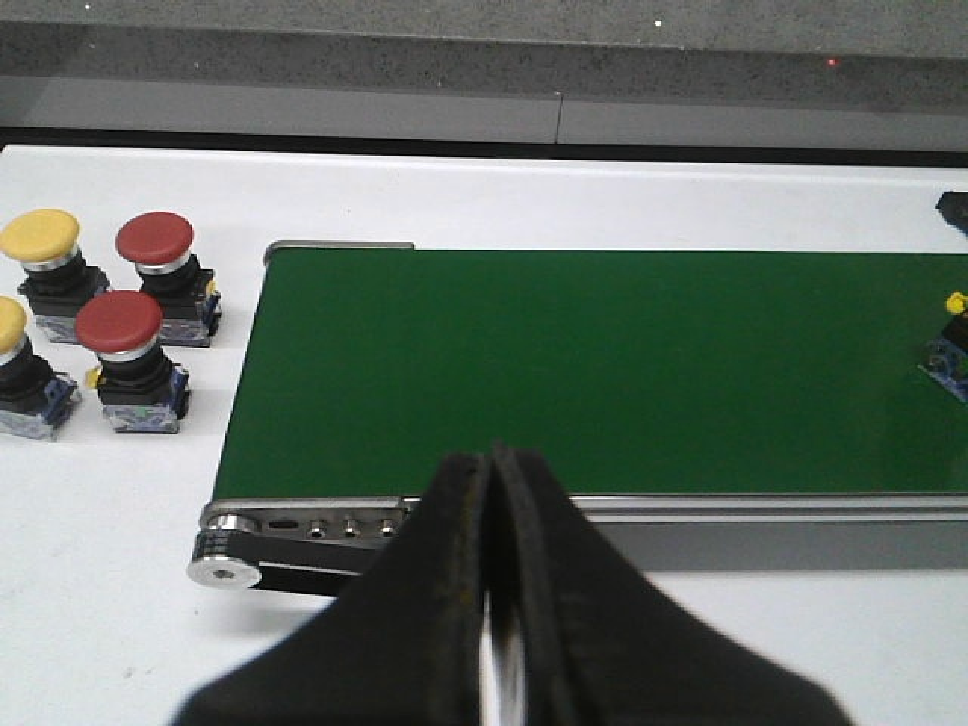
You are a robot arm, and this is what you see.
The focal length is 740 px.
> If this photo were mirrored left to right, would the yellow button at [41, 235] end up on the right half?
yes
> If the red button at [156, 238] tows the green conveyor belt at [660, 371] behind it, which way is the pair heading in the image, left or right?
left
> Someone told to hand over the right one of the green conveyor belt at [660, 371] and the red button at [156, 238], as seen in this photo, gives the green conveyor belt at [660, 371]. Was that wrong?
no
